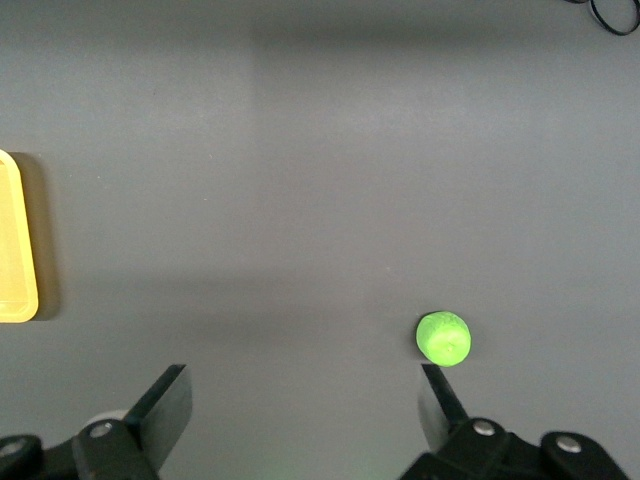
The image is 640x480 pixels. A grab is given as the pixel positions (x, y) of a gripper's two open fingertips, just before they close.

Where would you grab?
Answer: [[416, 352], [470, 321]]

